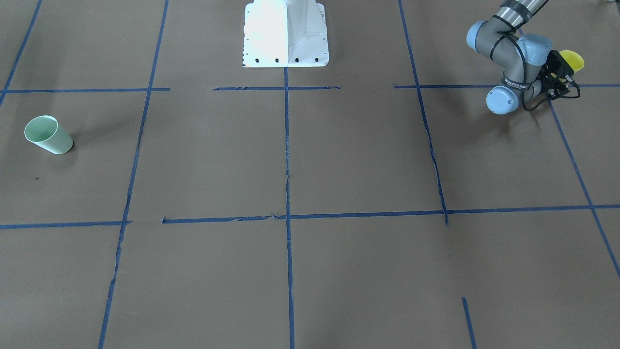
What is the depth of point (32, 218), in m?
0.808
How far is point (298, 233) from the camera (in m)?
0.816
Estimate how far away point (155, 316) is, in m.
0.730
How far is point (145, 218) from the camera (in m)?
0.817
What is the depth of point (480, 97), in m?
1.017
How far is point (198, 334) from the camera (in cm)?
72.1
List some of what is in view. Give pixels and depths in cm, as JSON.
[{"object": "green plastic cup", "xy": [44, 131], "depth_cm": 85.0}]
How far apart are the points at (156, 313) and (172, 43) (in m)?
0.792
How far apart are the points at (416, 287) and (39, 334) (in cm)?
82.6
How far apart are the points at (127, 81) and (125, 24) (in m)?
0.236
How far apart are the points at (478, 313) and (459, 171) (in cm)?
36.1
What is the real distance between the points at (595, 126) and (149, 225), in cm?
128.1
